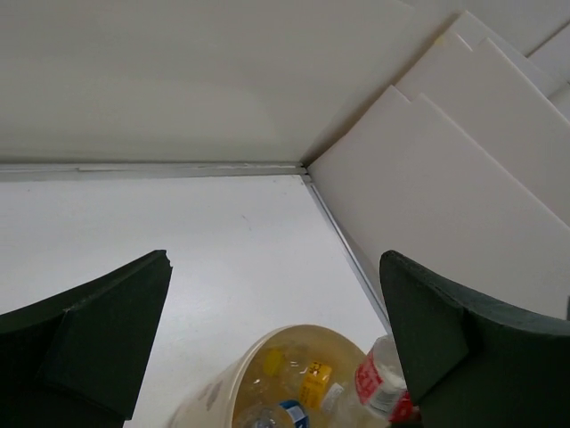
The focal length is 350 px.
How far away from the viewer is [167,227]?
68.0 centimetres

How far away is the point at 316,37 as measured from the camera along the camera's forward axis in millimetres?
674

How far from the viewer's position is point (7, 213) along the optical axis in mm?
533

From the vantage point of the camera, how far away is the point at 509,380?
0.063 metres

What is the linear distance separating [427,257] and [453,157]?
0.833 ft

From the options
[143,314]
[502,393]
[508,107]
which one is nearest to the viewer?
[502,393]

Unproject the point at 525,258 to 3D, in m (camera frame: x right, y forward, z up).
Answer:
(0.514, 0.744, -0.084)

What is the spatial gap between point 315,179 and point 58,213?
28.31 inches

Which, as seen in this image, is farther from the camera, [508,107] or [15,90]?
[508,107]

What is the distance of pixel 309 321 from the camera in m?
0.749

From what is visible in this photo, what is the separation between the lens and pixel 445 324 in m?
0.088

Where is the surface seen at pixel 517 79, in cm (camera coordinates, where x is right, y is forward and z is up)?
(49.9, 74.9, 30.2)

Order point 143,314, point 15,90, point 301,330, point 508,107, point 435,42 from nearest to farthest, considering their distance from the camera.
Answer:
point 143,314 → point 301,330 → point 15,90 → point 508,107 → point 435,42

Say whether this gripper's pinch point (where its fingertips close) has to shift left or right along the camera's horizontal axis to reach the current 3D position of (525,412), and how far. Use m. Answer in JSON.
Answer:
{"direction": "right", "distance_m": 0.049}

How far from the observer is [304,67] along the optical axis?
2.392ft

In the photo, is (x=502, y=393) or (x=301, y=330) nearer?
(x=502, y=393)

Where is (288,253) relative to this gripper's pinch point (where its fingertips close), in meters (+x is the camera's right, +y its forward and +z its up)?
(0.007, 0.674, -0.065)

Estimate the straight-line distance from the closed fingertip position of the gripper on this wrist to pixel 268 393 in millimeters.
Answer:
405

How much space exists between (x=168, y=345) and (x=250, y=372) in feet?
0.514

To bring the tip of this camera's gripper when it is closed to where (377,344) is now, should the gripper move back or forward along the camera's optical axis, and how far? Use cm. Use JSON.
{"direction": "forward", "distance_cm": 14.6}

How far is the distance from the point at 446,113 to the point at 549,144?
0.228 meters

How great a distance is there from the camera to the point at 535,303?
734 millimetres

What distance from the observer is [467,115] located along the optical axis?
815mm

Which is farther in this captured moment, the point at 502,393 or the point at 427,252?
the point at 427,252

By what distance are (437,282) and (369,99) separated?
3.082 ft

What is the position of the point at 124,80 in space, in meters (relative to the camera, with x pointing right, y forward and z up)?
(-0.265, 0.561, 0.224)

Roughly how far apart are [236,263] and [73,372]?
2.117 ft
